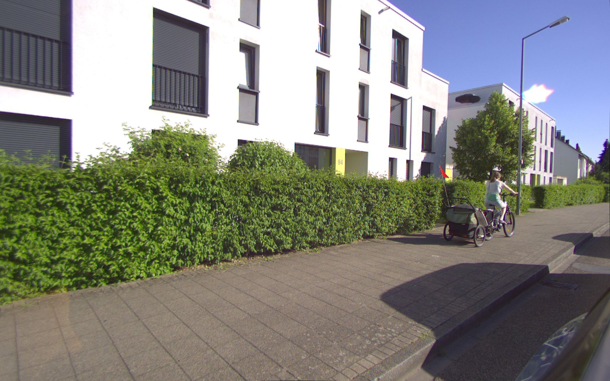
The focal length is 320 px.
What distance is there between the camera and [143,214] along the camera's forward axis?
427cm

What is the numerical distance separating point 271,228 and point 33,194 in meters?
3.36

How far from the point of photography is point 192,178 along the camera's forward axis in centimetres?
464

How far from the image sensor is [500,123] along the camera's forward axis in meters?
16.8

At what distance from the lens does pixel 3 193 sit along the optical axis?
132 inches

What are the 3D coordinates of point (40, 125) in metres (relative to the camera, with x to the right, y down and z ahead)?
(-5.31, -1.20, 6.42)

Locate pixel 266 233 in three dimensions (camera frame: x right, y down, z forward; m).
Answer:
(-0.66, 0.87, 6.10)

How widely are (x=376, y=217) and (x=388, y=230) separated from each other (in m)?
0.66

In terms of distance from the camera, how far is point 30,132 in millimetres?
6340

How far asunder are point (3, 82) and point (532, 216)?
17.9m

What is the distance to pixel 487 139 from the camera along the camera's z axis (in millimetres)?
16197

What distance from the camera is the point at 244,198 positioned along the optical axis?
5275 millimetres

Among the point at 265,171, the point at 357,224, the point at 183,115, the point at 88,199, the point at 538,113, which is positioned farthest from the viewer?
the point at 538,113

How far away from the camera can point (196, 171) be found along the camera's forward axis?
500cm

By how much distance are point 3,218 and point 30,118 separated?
409 centimetres

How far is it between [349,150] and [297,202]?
8413 millimetres

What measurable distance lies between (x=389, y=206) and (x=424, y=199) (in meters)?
1.91

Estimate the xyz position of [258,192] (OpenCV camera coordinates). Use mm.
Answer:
(-739, 102, 5483)

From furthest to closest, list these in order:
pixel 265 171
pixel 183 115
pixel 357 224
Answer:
pixel 183 115 > pixel 357 224 > pixel 265 171

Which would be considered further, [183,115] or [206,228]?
[183,115]

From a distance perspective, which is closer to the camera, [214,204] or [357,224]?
[214,204]

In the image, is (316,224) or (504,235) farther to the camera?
(504,235)

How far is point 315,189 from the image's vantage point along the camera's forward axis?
6.29 meters
